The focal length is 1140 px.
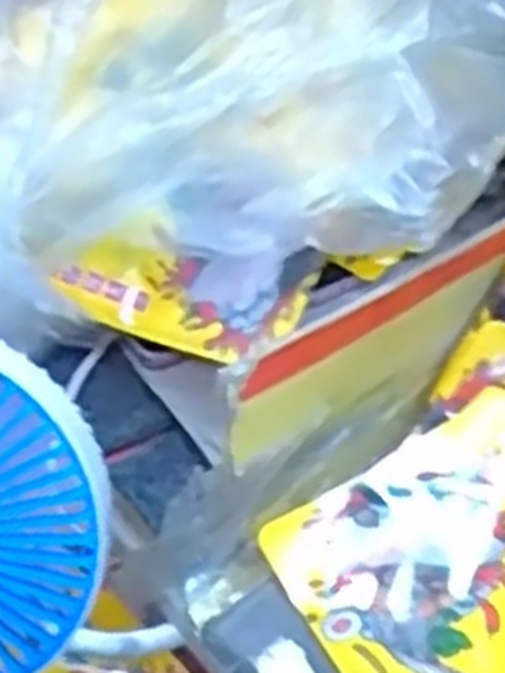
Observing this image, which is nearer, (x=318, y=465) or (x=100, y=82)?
(x=318, y=465)

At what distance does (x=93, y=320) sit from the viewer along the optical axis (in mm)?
566

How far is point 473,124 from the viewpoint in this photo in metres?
0.499

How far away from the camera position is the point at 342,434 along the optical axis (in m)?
0.514

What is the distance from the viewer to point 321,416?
498 millimetres

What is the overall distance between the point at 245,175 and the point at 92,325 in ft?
0.353

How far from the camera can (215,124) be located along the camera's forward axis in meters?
0.496

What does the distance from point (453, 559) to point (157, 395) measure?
18.2 cm

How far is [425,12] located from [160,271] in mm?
177

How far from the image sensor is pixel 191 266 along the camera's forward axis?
55.7 centimetres

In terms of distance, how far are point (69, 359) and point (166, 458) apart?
82mm

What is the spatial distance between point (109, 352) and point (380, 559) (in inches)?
7.65

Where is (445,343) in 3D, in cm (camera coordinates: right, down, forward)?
(9.2, 0.3, 54.1)

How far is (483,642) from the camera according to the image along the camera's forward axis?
44.2 centimetres

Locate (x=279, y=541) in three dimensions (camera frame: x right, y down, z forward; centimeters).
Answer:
(1.1, 8.7, 47.8)

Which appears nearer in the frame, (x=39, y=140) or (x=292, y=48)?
(x=292, y=48)

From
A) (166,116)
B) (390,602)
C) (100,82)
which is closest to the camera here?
(390,602)

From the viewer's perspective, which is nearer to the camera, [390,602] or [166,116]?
[390,602]

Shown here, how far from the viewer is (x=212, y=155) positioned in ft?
1.686

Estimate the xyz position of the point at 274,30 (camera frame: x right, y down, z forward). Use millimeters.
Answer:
(10, -130, 492)

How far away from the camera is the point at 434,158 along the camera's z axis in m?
0.488

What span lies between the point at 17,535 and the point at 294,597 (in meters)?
0.112

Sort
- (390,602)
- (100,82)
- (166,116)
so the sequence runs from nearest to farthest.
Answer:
(390,602) → (166,116) → (100,82)
